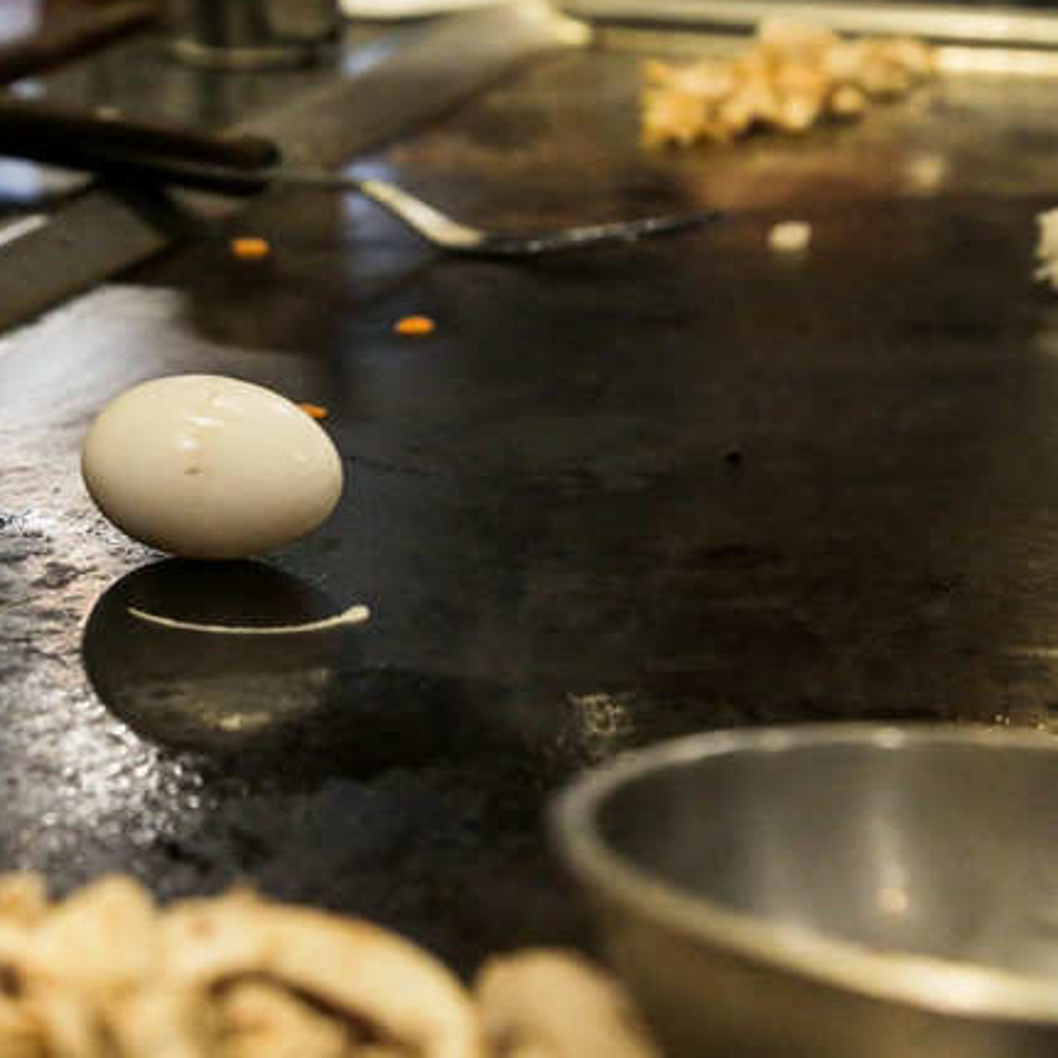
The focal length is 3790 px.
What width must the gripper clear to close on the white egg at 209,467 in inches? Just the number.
1.7
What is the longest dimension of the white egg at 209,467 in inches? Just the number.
2.5
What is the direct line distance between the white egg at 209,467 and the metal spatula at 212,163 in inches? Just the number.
10.5
